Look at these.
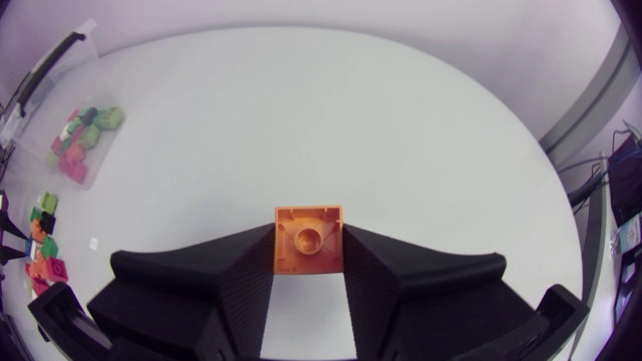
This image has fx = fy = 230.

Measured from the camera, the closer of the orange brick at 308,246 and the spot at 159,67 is the orange brick at 308,246.
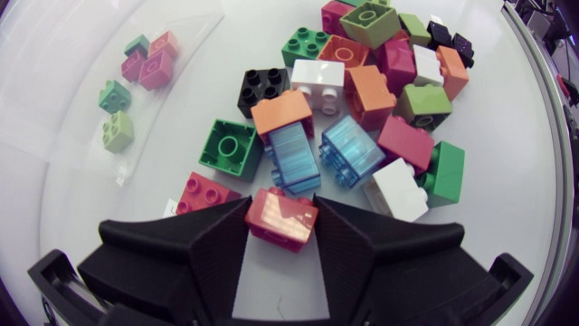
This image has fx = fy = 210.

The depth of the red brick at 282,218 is 3.5 in.
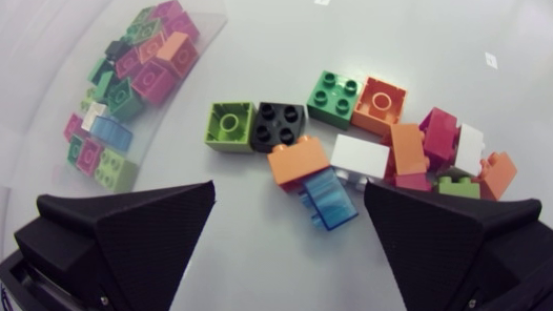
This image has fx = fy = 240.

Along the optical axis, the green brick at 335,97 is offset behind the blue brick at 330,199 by 1.2 in.
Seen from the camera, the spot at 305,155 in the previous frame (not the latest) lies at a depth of 4.1 in.
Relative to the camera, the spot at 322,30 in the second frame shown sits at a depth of 6.8 in.
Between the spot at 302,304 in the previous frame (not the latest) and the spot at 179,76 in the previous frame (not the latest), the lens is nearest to the spot at 302,304 in the previous frame (not the latest).
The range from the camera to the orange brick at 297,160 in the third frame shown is 5.3 in.
